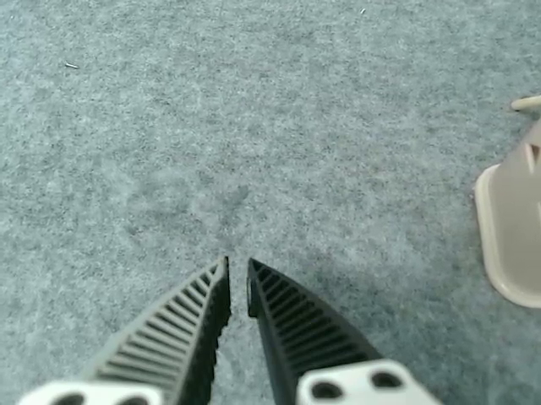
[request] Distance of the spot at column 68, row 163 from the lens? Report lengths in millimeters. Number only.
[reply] 185
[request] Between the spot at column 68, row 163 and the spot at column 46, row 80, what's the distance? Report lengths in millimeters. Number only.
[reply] 56
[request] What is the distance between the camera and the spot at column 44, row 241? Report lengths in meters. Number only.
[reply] 0.170
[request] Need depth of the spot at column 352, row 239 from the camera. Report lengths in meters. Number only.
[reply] 0.166
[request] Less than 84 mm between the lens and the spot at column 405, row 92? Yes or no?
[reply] No
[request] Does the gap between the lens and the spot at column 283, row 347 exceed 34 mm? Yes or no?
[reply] Yes
